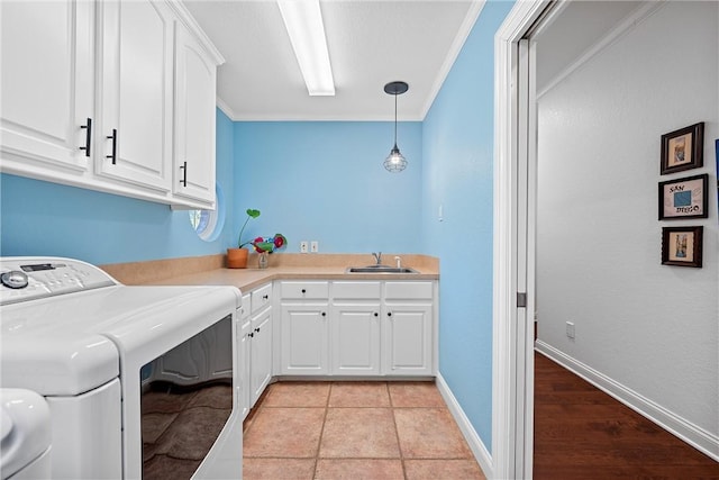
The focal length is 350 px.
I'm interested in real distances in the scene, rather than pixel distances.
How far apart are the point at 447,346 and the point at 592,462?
959mm

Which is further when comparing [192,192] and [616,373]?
[616,373]

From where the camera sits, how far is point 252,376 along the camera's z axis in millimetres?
2236

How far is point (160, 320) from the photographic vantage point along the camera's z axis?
789 millimetres

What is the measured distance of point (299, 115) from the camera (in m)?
3.38

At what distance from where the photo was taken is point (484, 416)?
1.72 metres

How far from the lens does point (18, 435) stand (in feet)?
1.32

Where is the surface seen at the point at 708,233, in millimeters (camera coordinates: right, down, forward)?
(1837, -36, 1861)

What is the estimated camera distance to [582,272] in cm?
279

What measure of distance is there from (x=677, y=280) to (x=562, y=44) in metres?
1.73

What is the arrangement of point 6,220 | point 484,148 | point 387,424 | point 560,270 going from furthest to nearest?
point 560,270
point 387,424
point 484,148
point 6,220

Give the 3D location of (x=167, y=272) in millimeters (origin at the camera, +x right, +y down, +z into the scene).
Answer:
(-1211, 206, 2234)

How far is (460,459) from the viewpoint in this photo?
1.85 metres

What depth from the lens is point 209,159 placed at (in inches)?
84.9

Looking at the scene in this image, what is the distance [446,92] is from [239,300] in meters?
2.01

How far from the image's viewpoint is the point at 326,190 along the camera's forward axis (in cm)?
345

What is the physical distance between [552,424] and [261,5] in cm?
286

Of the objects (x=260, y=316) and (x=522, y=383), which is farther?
(x=260, y=316)

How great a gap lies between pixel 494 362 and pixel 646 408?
4.67 feet

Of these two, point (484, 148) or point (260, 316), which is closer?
point (484, 148)

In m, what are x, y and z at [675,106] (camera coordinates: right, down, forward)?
(1.83, -0.77, 2.04)

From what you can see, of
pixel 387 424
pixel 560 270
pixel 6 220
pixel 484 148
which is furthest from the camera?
pixel 560 270

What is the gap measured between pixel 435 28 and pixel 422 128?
1.38 meters
